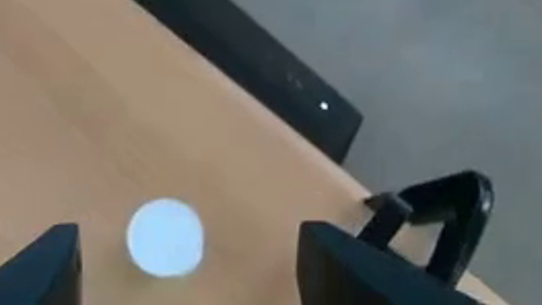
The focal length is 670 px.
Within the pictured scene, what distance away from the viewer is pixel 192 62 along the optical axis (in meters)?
0.305

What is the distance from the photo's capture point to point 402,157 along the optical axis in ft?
4.480

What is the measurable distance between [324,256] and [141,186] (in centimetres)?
20.2

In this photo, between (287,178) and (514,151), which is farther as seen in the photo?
(514,151)

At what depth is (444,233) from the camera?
44.7cm

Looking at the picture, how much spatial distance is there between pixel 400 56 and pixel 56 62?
3.869ft

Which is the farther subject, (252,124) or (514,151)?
(514,151)

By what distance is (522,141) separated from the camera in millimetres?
1428

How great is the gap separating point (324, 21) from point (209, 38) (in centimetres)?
60.3

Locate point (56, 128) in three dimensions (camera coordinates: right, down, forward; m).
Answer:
(-0.095, -0.010, 0.285)

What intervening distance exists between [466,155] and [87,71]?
1.192 meters

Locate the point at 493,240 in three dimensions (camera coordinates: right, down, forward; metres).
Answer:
(0.409, 0.164, 1.371)

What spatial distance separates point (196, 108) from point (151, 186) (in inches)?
1.62

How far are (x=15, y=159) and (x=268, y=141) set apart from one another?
0.371 ft

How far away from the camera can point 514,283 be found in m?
1.363

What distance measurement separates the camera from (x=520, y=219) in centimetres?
139.2

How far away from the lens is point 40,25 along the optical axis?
29.1cm

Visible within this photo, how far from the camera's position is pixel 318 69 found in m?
1.364

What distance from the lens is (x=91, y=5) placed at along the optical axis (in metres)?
0.298

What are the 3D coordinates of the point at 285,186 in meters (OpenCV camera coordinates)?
(0.005, 0.015, 0.303)
